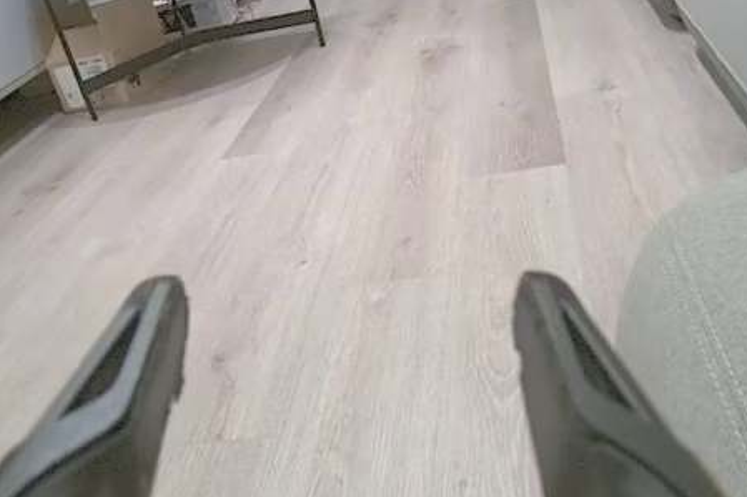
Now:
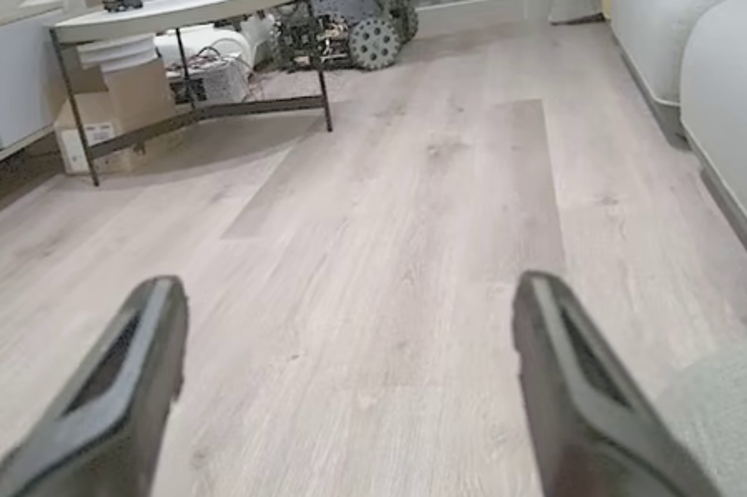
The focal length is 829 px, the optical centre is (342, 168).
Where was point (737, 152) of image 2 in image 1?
[727, 19]
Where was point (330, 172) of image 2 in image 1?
[325, 85]
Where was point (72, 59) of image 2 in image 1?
out of view
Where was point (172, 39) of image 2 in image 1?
out of view
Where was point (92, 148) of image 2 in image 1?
[86, 83]
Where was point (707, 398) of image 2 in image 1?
[688, 229]
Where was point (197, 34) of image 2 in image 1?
out of view
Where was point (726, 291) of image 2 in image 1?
[722, 160]
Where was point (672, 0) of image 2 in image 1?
out of view
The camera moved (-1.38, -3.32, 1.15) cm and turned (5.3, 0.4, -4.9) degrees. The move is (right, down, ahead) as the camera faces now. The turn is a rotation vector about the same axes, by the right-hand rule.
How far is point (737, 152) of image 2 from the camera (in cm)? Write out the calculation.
Same point in image 1: (727, 19)
Lens distortion: small
Corrected for the turn = (727, 19) rotated by (-5.3, -0.4, 4.9) degrees = (724, 130)
Disparity in y = 130 − 152 = -22 px
Pixels from centre = 130 − 168 = -38 px
Depth = (focal length × move down − pixels from centre × move ahead) / disparity = (829 × (-3.32) − (-38) × 1.15) / (-22) = (-2752.28 − (-43.7)) / (-22) = -2708.58 / (-22) = 123.1 cm
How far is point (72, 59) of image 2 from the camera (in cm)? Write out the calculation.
Same point in image 1: out of view, so can't triangulate
Estimated depth ≈ 237.8 cm
